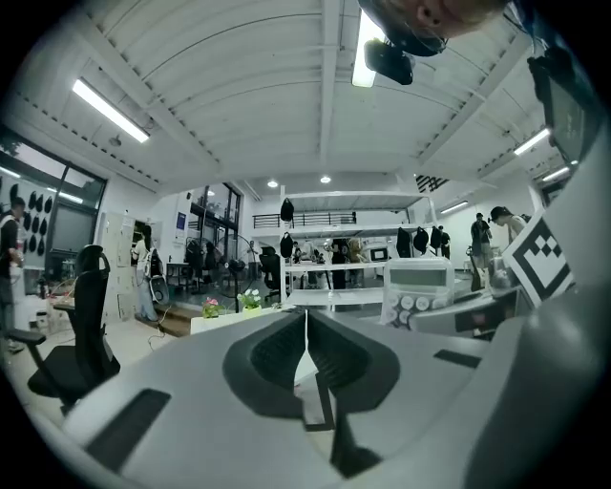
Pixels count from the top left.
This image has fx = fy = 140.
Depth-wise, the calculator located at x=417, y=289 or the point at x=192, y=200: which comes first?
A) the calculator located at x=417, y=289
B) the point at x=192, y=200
A) the calculator located at x=417, y=289

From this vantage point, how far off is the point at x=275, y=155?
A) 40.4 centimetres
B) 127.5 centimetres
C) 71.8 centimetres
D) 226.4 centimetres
D) 226.4 centimetres

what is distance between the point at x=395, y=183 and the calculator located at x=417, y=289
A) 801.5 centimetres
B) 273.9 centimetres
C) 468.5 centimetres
A) 801.5 centimetres

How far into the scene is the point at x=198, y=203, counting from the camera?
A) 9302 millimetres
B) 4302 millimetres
B) 4302 millimetres

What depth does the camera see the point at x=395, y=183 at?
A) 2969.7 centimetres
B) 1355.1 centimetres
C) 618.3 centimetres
C) 618.3 centimetres

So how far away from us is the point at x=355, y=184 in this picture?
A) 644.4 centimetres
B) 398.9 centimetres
A) 644.4 centimetres

